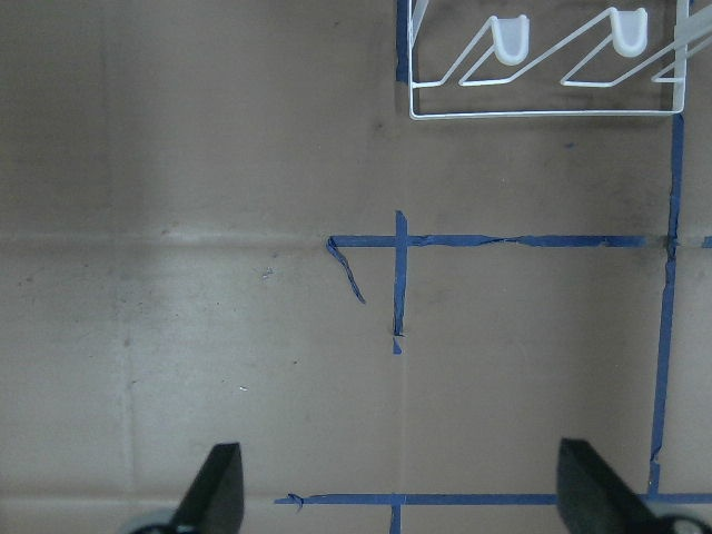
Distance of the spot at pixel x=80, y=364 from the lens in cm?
46.7 cm
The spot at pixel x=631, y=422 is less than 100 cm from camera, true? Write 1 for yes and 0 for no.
1
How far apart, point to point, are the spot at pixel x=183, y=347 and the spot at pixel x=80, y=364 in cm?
9.5 cm
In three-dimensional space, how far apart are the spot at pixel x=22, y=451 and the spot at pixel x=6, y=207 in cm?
22.5 cm
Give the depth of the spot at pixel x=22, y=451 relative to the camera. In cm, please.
47.7 cm
